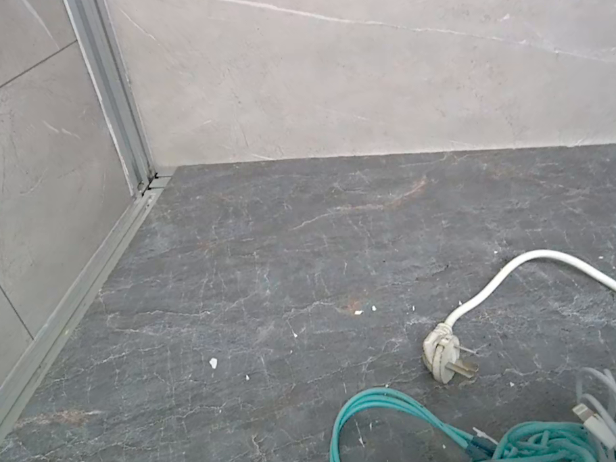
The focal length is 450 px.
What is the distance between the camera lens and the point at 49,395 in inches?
14.21

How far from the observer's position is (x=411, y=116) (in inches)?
23.96

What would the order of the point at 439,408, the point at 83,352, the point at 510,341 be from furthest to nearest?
the point at 83,352, the point at 510,341, the point at 439,408

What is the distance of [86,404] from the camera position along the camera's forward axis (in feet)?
1.148

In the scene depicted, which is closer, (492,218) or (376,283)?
(376,283)

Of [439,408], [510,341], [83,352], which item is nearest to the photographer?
[439,408]

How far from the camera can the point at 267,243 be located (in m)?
0.489

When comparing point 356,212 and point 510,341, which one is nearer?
point 510,341

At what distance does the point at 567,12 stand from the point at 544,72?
6.3 centimetres

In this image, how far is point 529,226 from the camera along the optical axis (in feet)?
1.526

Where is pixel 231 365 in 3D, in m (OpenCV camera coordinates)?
(-0.064, 0.103, 0.367)

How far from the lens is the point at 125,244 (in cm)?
52.3

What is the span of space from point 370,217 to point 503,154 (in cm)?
19.9

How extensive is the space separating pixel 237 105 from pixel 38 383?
401mm

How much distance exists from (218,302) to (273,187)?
0.194 meters

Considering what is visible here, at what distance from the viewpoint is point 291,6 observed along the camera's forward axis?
0.551m

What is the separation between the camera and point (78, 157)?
558 mm

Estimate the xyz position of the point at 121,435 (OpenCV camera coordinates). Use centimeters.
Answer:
(-13.9, 14.2, 32.6)

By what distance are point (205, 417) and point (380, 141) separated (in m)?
0.423

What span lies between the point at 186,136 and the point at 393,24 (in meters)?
0.316

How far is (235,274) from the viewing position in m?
0.455

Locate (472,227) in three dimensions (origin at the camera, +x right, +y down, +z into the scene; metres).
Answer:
(0.166, -0.003, 0.472)
